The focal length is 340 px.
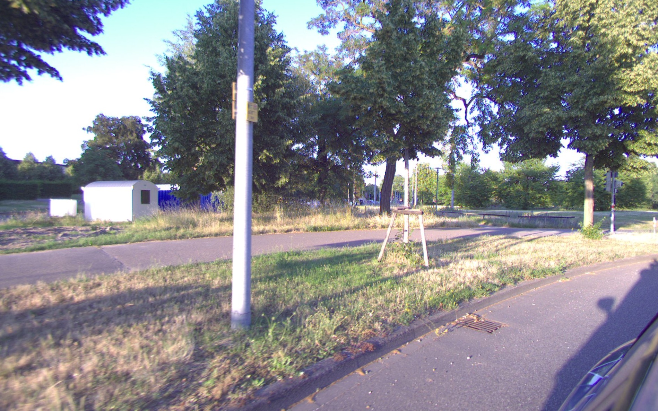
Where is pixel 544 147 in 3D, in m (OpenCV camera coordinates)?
(8.24, -2.12, 13.28)

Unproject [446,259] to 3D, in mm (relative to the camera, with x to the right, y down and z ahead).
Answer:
(2808, 1230, 8292)

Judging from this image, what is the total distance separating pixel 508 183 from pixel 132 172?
215 ft

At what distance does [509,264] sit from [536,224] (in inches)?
619

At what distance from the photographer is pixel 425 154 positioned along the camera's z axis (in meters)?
7.92

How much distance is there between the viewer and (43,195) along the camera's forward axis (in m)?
45.7

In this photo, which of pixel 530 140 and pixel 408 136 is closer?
pixel 408 136

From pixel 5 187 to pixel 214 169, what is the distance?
37715mm

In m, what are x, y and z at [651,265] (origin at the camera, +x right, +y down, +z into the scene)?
(7.87, 1.42, 8.55)

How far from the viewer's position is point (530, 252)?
9991 mm

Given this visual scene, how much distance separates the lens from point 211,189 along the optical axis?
48.9 ft

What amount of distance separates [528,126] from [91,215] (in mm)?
23358

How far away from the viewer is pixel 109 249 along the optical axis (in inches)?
344

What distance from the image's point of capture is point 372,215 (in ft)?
68.3

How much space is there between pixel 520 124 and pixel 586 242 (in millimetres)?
4887

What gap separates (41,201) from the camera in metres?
38.4

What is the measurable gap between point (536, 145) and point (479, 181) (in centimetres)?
4768

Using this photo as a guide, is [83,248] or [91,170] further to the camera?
[91,170]

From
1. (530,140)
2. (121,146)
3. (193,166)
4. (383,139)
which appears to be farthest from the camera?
(121,146)

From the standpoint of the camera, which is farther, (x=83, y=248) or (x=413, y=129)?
(x=83, y=248)

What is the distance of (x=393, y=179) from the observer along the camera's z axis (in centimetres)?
2094

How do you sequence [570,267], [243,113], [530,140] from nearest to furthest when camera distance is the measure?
[243,113] < [570,267] < [530,140]

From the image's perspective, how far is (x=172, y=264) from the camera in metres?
7.35
